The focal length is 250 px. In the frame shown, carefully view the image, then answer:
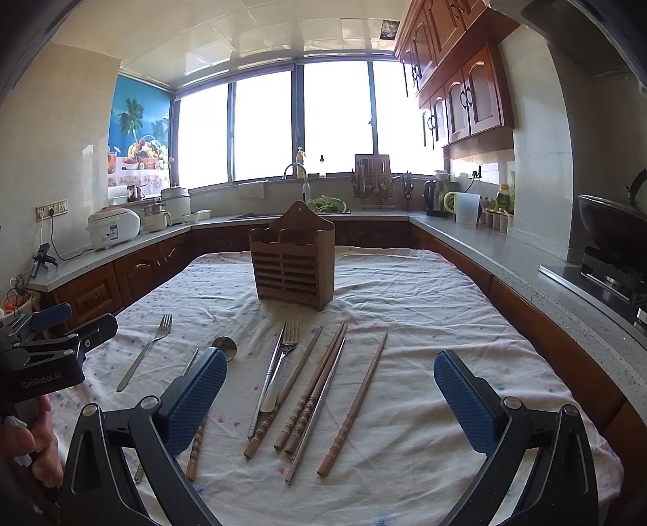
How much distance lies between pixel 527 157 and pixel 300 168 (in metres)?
1.600

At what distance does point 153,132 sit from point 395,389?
2.657 metres

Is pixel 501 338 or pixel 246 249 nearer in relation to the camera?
pixel 501 338

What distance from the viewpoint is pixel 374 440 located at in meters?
0.186

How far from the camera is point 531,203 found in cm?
65.4

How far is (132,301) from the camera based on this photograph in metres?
0.978

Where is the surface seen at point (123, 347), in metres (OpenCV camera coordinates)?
(-0.343, 0.117, 0.297)

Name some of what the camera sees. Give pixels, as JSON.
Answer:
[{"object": "rice cooker", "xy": [113, 230]}]

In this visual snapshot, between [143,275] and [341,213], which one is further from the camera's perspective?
[341,213]

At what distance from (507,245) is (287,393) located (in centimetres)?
79.4

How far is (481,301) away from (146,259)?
57.52 inches

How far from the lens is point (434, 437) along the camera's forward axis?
176 millimetres

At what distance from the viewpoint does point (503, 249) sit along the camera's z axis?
2.017 ft

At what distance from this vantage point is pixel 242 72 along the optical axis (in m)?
1.681

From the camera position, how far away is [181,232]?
139.6 cm

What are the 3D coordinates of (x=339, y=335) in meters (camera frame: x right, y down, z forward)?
(0.015, 0.083, 0.355)

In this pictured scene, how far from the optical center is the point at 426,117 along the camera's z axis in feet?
5.025

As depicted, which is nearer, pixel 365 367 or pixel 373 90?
pixel 365 367
